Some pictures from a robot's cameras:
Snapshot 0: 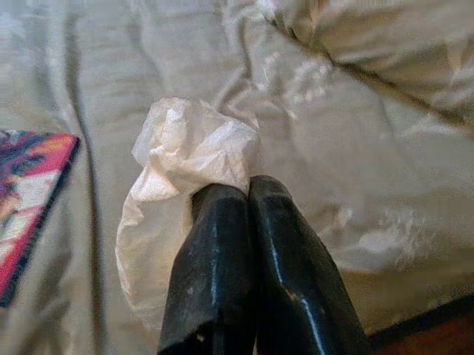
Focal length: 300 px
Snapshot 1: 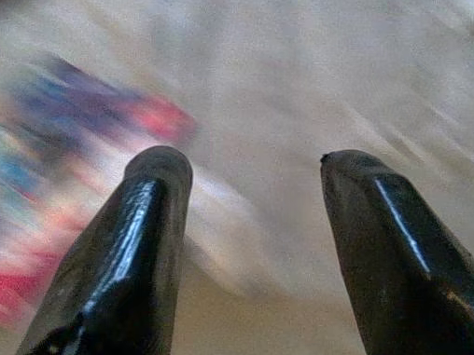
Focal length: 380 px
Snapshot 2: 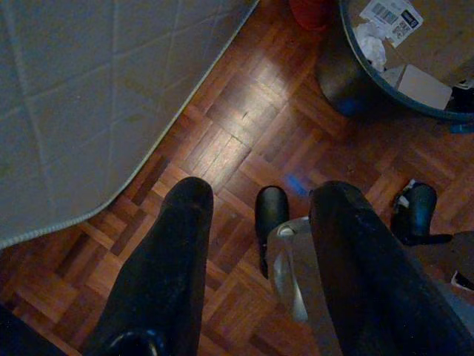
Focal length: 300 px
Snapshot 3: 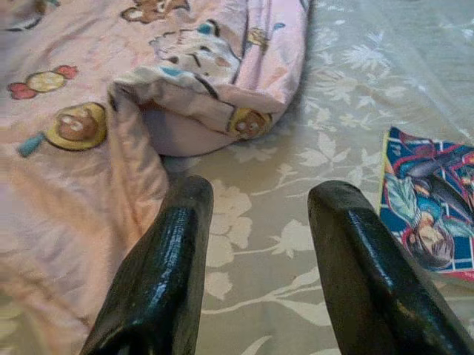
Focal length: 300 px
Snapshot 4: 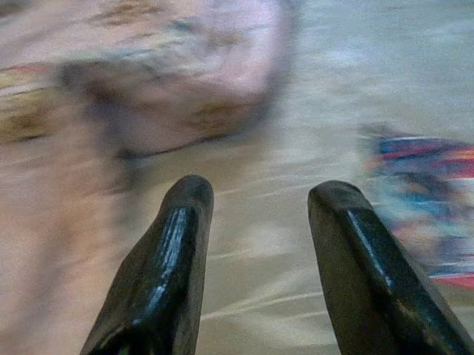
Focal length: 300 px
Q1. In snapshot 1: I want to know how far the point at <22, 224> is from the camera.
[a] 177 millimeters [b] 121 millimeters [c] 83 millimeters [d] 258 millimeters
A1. [d] 258 millimeters

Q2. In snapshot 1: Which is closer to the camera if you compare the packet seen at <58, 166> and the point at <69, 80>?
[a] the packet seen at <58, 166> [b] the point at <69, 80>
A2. [a] the packet seen at <58, 166>

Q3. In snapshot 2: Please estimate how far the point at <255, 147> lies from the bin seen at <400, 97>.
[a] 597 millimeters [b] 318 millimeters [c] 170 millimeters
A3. [b] 318 millimeters

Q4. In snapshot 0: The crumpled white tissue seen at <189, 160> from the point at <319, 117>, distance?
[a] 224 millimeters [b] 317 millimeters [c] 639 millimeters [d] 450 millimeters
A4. [b] 317 millimeters

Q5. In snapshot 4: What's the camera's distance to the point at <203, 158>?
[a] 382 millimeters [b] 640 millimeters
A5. [a] 382 millimeters

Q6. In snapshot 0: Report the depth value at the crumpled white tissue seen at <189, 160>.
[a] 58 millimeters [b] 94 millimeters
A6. [b] 94 millimeters

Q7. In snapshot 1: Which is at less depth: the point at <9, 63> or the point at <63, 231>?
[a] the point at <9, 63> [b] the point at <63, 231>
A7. [b] the point at <63, 231>

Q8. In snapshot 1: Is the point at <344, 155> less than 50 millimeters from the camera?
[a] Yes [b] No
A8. [b] No

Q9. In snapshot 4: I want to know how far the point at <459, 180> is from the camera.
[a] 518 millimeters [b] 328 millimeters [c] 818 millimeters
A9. [b] 328 millimeters

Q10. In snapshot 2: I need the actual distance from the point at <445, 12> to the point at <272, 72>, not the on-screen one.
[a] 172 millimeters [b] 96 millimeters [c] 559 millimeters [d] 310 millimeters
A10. [d] 310 millimeters

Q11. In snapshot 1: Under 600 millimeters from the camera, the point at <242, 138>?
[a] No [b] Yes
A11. [b] Yes

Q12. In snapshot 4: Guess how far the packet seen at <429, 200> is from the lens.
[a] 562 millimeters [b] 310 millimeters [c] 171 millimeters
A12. [b] 310 millimeters

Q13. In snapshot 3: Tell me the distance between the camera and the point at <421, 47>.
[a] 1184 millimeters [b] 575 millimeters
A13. [b] 575 millimeters

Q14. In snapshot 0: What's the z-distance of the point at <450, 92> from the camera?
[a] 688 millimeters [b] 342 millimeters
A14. [b] 342 millimeters

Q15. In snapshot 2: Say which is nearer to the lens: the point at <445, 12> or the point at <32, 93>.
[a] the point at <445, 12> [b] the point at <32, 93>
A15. [b] the point at <32, 93>

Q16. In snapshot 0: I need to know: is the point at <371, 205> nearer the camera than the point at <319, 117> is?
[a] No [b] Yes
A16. [b] Yes

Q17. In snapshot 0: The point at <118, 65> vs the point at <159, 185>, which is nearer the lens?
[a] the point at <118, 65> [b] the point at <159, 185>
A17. [b] the point at <159, 185>

